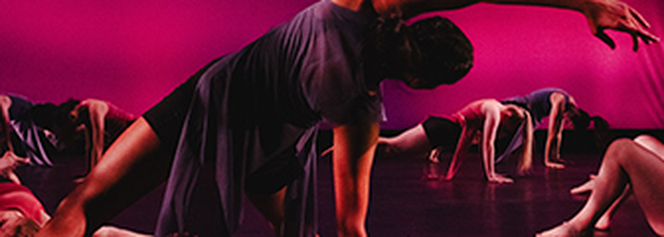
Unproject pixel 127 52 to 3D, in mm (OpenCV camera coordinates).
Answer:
(-1821, -589, 8383)

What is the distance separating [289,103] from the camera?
196 centimetres

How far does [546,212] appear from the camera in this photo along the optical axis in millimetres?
4331

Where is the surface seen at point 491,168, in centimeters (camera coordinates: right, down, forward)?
(99, 32, 597)

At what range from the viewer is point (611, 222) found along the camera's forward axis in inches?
153

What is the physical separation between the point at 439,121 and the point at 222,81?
152 inches

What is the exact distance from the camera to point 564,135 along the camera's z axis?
909 centimetres

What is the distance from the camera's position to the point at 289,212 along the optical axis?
2211mm

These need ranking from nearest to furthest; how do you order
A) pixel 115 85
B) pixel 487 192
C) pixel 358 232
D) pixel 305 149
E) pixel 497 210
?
pixel 358 232 < pixel 305 149 < pixel 497 210 < pixel 487 192 < pixel 115 85

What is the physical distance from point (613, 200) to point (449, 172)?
109 inches

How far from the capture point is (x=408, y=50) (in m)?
1.75

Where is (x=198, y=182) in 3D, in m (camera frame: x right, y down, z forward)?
(-0.28, 0.14, 2.00)

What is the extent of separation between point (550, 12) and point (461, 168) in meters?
2.60

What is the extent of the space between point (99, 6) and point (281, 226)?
6393 mm

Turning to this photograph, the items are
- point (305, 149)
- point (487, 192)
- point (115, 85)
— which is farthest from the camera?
point (115, 85)

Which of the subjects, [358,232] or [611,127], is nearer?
[358,232]

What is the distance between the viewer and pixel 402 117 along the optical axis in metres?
8.66

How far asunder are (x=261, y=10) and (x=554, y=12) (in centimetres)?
273

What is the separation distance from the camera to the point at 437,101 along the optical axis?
868cm

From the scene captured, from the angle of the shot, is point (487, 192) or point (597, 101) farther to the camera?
point (597, 101)

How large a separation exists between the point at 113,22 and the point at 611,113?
4.64 metres

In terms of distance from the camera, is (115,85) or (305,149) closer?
(305,149)

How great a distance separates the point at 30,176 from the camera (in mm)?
6192
